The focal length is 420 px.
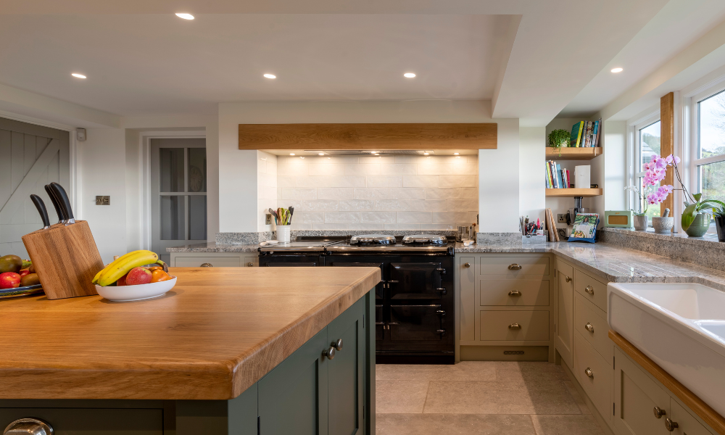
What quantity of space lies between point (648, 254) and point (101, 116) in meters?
4.69

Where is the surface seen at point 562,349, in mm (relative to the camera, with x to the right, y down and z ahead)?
(1390, 916, 2900)

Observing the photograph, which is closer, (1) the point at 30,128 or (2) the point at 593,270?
(2) the point at 593,270

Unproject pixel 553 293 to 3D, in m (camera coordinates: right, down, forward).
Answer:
(1.42, 0.57, 3.11)

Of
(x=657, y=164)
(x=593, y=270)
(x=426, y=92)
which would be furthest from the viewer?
(x=426, y=92)

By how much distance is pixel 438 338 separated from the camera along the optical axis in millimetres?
3158

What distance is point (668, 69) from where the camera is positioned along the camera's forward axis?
9.02 ft

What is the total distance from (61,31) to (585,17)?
2.60m

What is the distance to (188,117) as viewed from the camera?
162 inches

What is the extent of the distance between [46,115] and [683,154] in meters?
5.04

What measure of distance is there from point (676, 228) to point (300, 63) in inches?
114

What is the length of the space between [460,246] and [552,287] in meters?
0.73

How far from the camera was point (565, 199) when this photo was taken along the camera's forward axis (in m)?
4.06

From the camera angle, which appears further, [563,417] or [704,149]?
[704,149]

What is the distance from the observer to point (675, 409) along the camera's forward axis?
4.43 feet

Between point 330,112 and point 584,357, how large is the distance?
2546 mm

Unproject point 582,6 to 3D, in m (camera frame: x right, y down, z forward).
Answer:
(0.86, -0.83, 1.63)

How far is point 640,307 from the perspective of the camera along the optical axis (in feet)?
4.95

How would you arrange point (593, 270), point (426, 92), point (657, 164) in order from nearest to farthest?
1. point (593, 270)
2. point (657, 164)
3. point (426, 92)

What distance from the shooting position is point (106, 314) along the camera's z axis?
0.99 metres

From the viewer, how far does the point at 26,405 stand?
2.35 feet

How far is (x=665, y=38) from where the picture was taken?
94.7 inches

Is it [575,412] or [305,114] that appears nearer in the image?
[575,412]
